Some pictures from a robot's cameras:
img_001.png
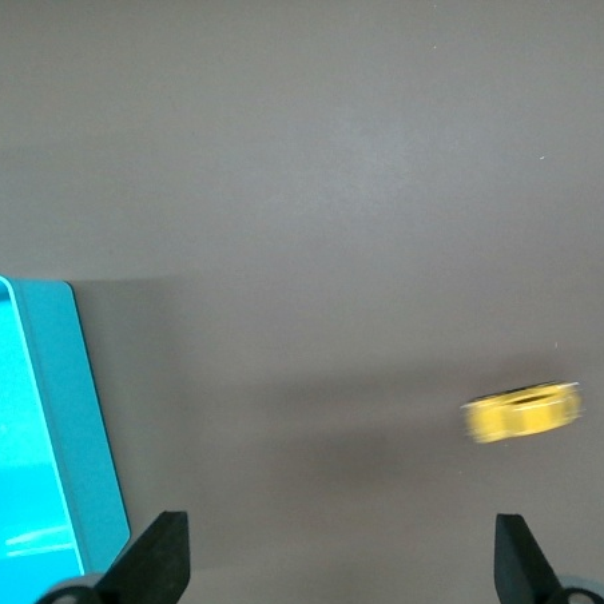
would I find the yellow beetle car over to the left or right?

Right.

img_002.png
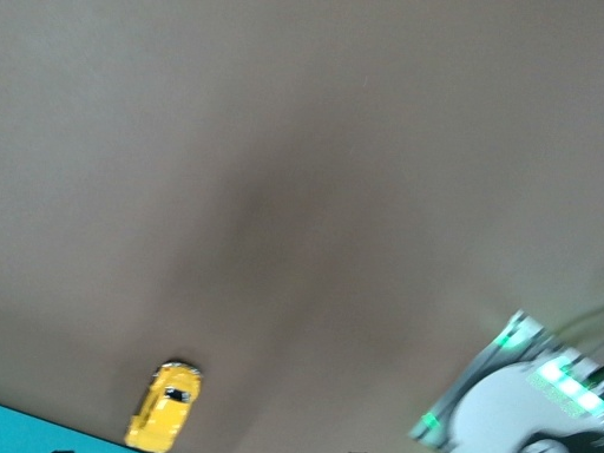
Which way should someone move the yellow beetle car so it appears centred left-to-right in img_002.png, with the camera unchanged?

Right.

